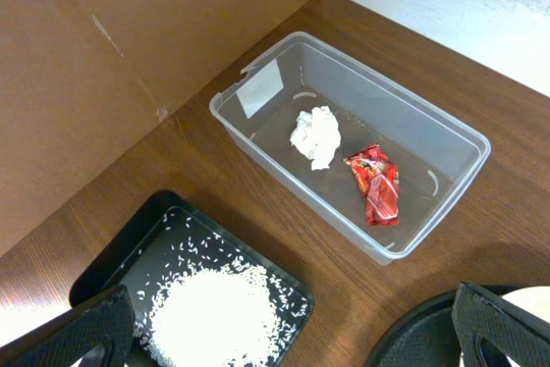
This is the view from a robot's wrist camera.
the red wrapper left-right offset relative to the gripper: 105 millimetres to the right
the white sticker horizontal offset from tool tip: 54 millimetres to the left
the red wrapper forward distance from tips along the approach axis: 340 millimetres
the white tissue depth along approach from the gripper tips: 384 millimetres
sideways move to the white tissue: 28 millimetres to the right
